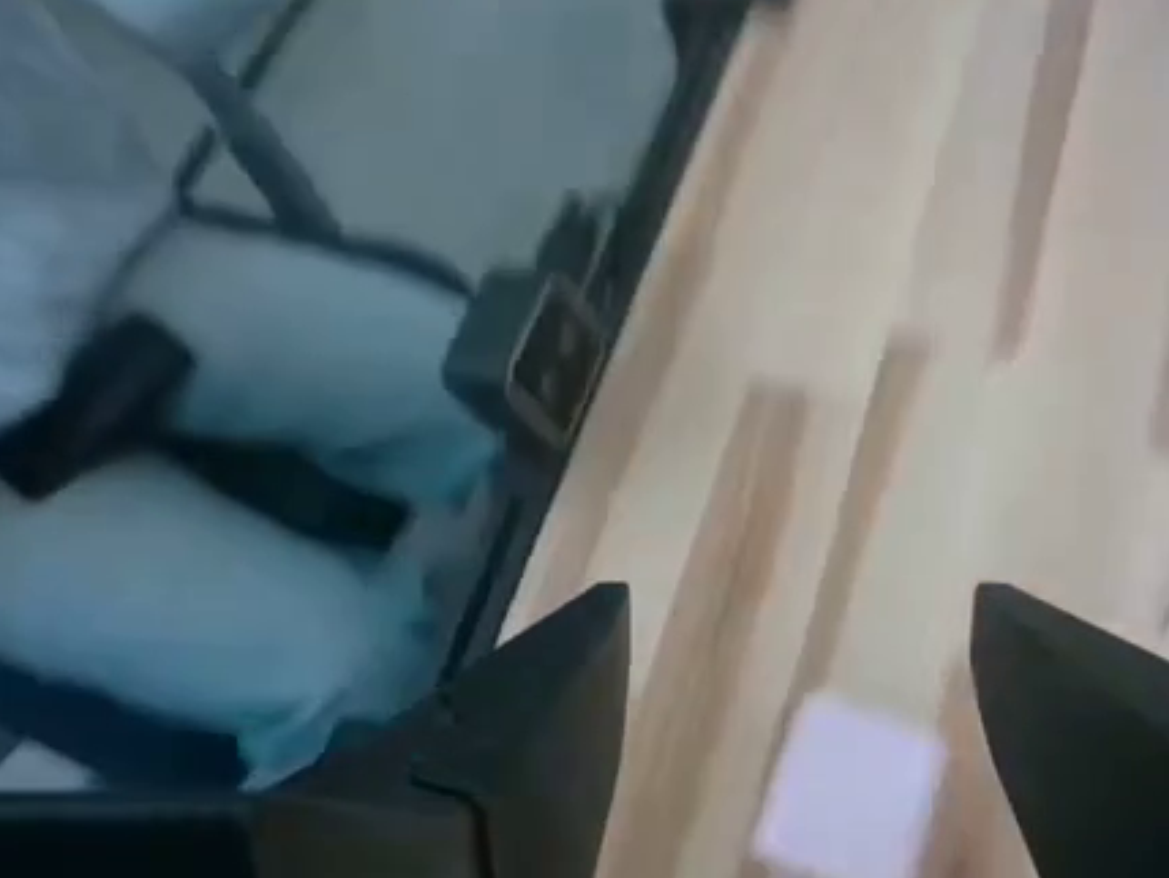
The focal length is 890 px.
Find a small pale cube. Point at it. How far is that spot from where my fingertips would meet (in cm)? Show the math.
Where the fingertips would meet: pixel (805, 614), depth ≈ 10.9 cm
Small pale cube: pixel (840, 835), depth ≈ 22.2 cm
Forward = object depth - fingertip depth = 22.2 - 10.9 = 11.3 cm
Right of the fingertips ≈ 2.0 cm
Down from the fingertips ≈ 7.5 cm
Total distance = √(forward² + right² + down²) = √(11.3² + 2.0² + 7.5²) = 13.7 cm
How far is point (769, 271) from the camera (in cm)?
32.6
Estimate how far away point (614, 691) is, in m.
0.094
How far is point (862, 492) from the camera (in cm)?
28.2
